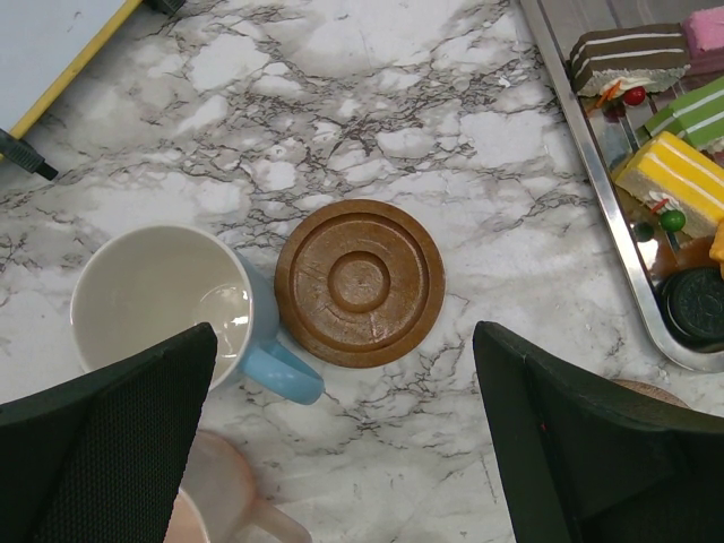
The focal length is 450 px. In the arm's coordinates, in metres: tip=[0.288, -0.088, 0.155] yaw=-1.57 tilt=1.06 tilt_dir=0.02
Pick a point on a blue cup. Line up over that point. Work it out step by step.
Blue cup: pixel (160, 279)
Spot straight below the gripper: (362, 345)
Offset right in the picture ~ -0.108 m
Offset up in the picture ~ 0.035 m
Picture right, in the arm's axes = (cos(yaw), sin(yaw)) = (cos(-1.57), sin(-1.57)) = (0.001, -1.000)
Picture up, in the arm's axes = (-sin(yaw), cos(yaw)) = (1.000, 0.001)
Move = offset right * picture right + offset up * picture up = -0.108 * (0.001, -1.000) + 0.035 * (1.000, 0.001) = (0.035, 0.108) m
Goal = tip + move = (0.288, -0.088) + (0.035, 0.108) = (0.323, 0.020) m
Distance to move = sqrt(0.035**2 + 0.108**2) = 0.114 m
Lined up already (within 0.02 m)? 0.114 >= 0.02, so no
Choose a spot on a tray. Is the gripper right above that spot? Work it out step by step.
Tray: pixel (559, 22)
Spot straight below the gripper: (362, 345)
Offset right in the picture ~ 0.144 m
Offset up in the picture ~ 0.228 m
Picture right, in the arm's axes = (cos(yaw), sin(yaw)) = (cos(-1.57), sin(-1.57)) = (0.001, -1.000)
Picture up, in the arm's axes = (-sin(yaw), cos(yaw)) = (1.000, 0.001)
Move = offset right * picture right + offset up * picture up = 0.144 * (0.001, -1.000) + 0.228 * (1.000, 0.001) = (0.228, -0.144) m
Goal = tip + move = (0.288, -0.088) + (0.228, -0.144) = (0.516, -0.232) m
Distance to move = sqrt(0.228**2 + (-0.144)**2) = 0.270 m
Lined up (within 0.02 m)? 0.270 >= 0.02, so no
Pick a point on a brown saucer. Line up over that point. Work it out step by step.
Brown saucer: pixel (360, 272)
Spot straight below the gripper: (362, 345)
Offset right in the picture ~ -0.001 m
Offset up in the picture ~ 0.047 m
Picture right, in the arm's axes = (cos(yaw), sin(yaw)) = (cos(-1.57), sin(-1.57)) = (0.001, -1.000)
Picture up, in the arm's axes = (-sin(yaw), cos(yaw)) = (1.000, 0.001)
Move = offset right * picture right + offset up * picture up = -0.001 * (0.001, -1.000) + 0.047 * (1.000, 0.001) = (0.047, 0.001) m
Goal = tip + move = (0.288, -0.088) + (0.047, 0.001) = (0.335, -0.087) m
Distance to move = sqrt(0.047**2 + 0.001**2) = 0.047 m
Lined up already (within 0.02 m)? 0.047 >= 0.02, so no
